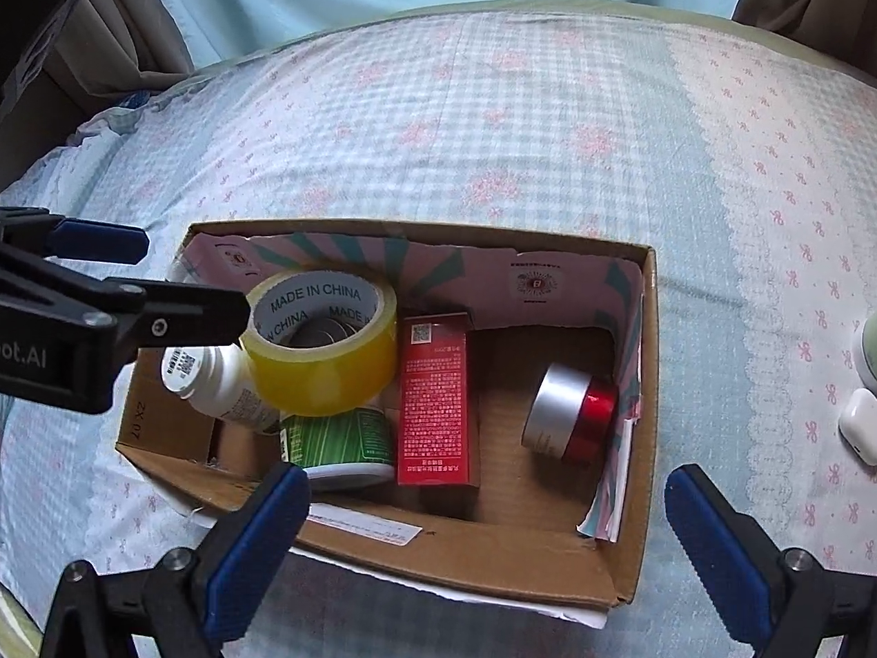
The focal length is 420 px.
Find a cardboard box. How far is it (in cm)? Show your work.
Pixel: (439, 431)
Endpoints: (435, 316), (437, 485)
Size in the image = √((437 - 435)² + (485 - 316)²) = 169 px
Physical size ≈ 10.2 cm
Depth = focal length × physical size / size in the image = 420 × 10.2 / 169 = 25.3 cm
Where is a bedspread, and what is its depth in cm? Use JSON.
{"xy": [791, 198], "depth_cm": 29.5}
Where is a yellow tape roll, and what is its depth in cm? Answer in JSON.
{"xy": [335, 378], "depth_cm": 20.4}
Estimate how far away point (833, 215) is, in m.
0.284
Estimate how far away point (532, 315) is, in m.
0.269
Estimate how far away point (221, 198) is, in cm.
39.5
